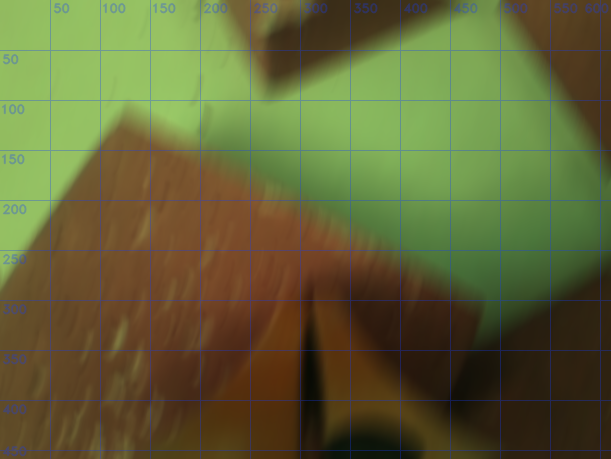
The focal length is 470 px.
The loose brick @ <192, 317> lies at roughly 11.9 centimetres from the camera.
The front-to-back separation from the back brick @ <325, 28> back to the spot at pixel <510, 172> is 2.5 centimetres.
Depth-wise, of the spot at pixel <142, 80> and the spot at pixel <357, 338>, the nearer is the spot at pixel <357, 338>.
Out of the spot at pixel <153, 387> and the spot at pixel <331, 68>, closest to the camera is the spot at pixel <153, 387>.
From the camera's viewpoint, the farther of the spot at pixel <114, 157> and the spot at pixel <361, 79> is the spot at pixel <361, 79>.
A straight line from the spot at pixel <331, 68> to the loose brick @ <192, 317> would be 12.0 centimetres long.
